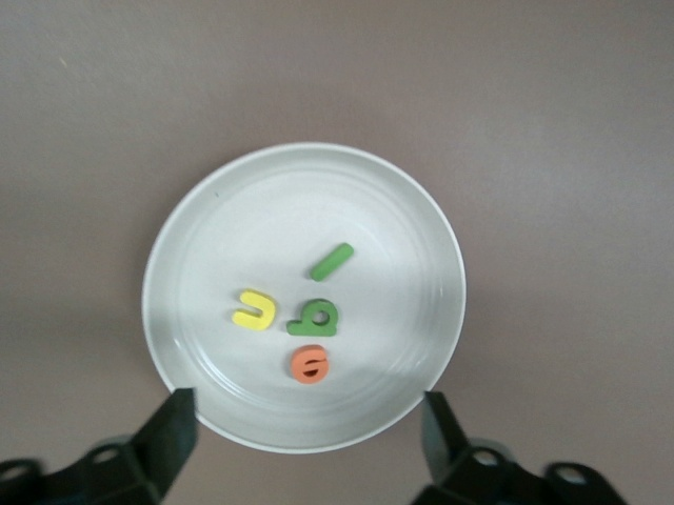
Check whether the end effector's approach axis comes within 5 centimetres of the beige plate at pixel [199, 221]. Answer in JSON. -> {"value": false}
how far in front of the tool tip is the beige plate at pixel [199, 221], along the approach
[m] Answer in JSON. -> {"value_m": 0.087}
